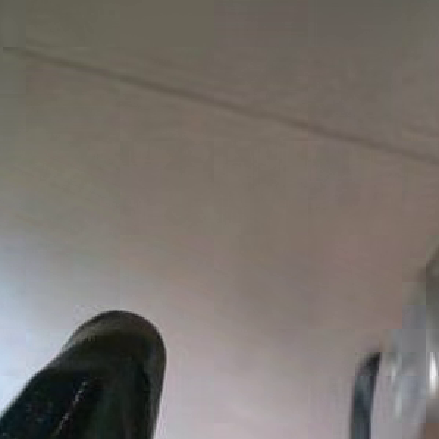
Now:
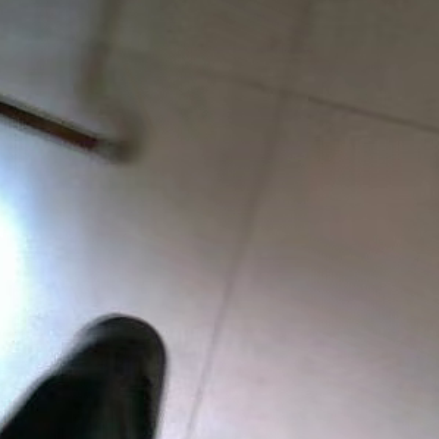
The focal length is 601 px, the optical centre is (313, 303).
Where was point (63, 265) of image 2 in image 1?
out of view
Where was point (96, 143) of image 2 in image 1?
out of view
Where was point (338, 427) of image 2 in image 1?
hidden
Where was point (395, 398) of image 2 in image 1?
hidden
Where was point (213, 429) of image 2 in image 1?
out of view
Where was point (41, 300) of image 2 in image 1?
out of view
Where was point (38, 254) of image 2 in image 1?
out of view
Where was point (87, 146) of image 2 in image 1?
out of view
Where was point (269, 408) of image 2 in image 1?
out of view
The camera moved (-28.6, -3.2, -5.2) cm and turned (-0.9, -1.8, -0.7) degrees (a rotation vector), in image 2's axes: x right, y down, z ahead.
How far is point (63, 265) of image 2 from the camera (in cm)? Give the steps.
Match in image 1: out of view, so can't triangulate
Depth ≈ 70.4 cm
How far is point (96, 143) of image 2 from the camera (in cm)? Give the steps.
Match in image 1: out of view, so can't triangulate
Depth ≈ 70.7 cm
